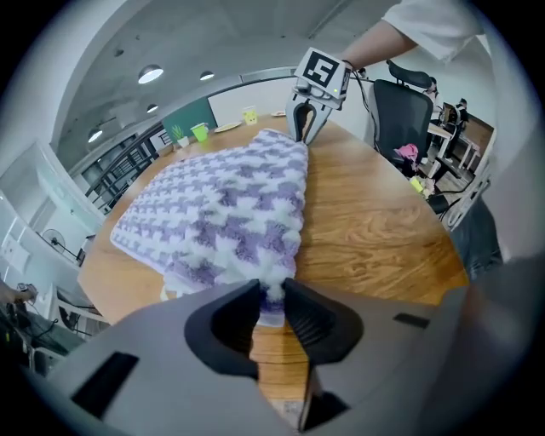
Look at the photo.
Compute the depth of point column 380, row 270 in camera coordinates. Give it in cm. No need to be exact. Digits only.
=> 10
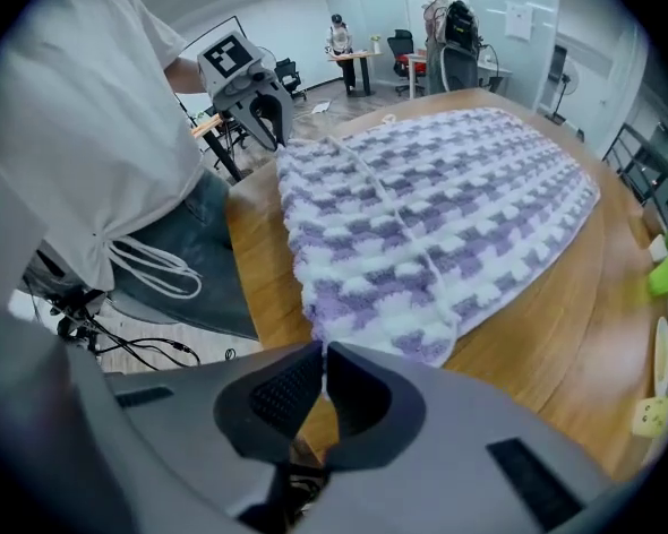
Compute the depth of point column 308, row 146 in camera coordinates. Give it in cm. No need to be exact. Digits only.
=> 27
